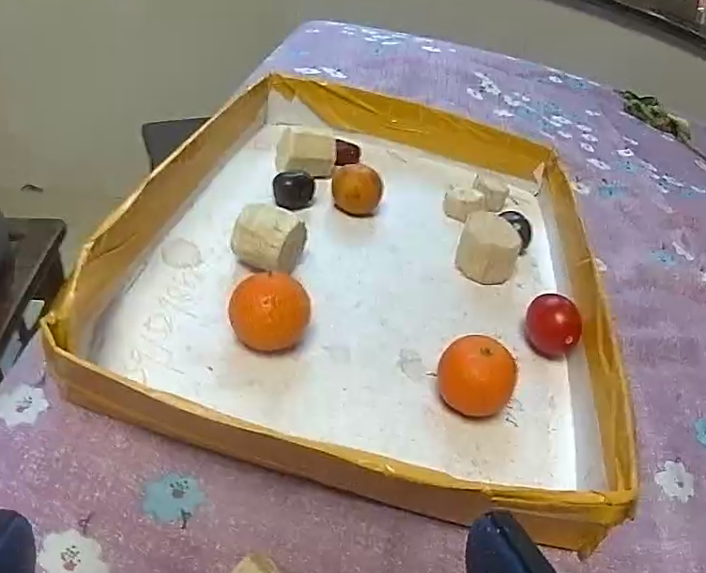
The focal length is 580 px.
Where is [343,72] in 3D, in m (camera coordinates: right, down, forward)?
(-0.004, -0.233, 0.601)

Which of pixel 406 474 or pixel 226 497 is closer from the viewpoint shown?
pixel 406 474

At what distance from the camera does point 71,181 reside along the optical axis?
169.1cm

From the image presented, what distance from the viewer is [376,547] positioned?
188 millimetres

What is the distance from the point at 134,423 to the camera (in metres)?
0.20

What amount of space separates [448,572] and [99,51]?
1.62m

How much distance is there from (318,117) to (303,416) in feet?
0.91

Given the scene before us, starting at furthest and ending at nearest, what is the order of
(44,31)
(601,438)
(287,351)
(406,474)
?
(44,31), (287,351), (601,438), (406,474)

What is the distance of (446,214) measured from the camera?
37.5cm

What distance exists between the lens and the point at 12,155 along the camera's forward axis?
5.340 ft

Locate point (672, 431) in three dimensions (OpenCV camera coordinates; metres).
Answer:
(0.168, 0.068, 0.258)

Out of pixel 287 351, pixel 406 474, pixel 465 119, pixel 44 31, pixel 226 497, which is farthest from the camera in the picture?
pixel 44 31

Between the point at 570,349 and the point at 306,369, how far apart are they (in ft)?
0.44

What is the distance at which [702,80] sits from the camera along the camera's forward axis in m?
1.31

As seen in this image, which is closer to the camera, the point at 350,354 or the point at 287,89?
the point at 350,354

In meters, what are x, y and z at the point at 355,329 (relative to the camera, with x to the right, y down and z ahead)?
(0.001, 0.020, 0.269)

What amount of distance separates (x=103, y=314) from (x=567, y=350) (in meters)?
0.22

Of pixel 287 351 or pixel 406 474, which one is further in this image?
pixel 287 351

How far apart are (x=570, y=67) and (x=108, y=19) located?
1224mm

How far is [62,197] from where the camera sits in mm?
1703

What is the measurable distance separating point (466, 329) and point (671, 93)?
146.6cm

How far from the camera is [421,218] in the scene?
364mm

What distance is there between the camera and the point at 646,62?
1321 millimetres
